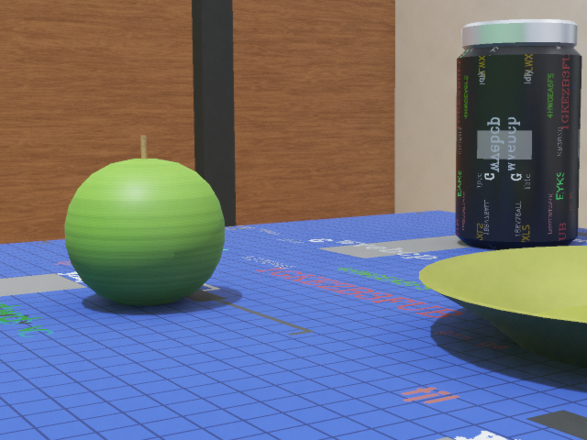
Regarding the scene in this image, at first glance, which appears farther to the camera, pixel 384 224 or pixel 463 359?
pixel 384 224

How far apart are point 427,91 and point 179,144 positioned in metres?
1.283

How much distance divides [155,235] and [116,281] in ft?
0.087

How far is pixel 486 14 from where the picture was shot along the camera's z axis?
433.5 cm

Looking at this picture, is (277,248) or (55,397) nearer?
(55,397)

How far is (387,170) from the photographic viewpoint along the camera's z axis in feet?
15.799

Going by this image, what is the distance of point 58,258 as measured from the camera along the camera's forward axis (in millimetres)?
569

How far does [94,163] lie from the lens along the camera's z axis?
12.508 feet

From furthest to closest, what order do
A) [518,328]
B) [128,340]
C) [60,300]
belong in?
1. [60,300]
2. [128,340]
3. [518,328]

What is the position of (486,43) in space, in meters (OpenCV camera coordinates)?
(0.112, -0.103, 0.574)

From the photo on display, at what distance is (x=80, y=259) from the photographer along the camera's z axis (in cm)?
40.5

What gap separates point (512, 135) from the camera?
1.865 feet

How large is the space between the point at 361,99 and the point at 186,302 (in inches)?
169.23

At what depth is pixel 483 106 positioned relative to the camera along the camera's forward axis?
576 millimetres

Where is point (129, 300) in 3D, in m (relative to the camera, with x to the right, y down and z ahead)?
(-0.068, 0.033, 0.409)

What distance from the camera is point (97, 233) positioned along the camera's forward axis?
0.396 meters

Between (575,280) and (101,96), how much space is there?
3.537m
